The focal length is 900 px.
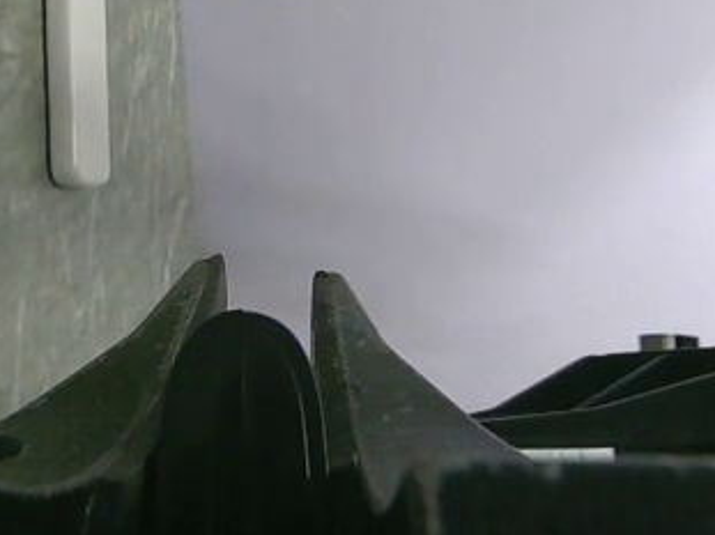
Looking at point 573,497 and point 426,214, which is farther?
point 426,214

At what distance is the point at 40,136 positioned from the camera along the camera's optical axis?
449mm

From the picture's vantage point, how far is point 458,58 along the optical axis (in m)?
0.786

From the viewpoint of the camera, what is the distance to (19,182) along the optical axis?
42.7cm

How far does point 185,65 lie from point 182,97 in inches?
1.28

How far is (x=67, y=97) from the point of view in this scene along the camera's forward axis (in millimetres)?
458

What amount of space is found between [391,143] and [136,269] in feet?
0.946

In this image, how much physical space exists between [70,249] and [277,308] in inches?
14.73

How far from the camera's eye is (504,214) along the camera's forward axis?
2.692ft

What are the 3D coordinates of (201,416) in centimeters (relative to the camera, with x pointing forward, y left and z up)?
(9.5, 1.6, -1.5)

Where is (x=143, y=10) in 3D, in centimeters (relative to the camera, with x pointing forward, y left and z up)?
(63.9, 15.7, 18.9)

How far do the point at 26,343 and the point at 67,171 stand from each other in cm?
9.2

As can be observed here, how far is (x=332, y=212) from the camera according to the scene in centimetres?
82.7

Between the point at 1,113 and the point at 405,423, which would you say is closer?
the point at 405,423

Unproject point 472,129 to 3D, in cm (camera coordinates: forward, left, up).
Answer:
(80.2, -10.2, 12.4)

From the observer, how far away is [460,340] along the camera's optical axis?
854 millimetres

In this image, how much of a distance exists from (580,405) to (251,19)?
24.21 inches

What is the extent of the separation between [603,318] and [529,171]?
153mm

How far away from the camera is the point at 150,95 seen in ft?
2.153

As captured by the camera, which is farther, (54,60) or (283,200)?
(283,200)

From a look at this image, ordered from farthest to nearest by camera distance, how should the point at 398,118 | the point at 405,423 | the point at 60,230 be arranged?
the point at 398,118, the point at 60,230, the point at 405,423

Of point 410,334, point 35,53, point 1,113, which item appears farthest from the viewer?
point 410,334

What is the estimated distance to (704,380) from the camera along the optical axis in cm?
21.8
